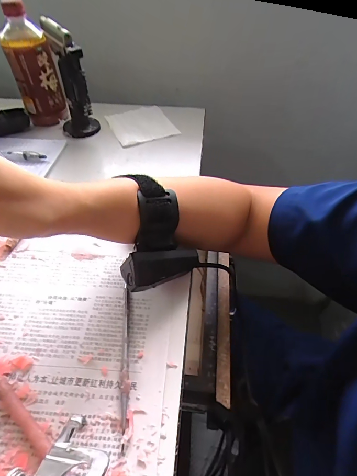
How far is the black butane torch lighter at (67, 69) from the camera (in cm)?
45.5
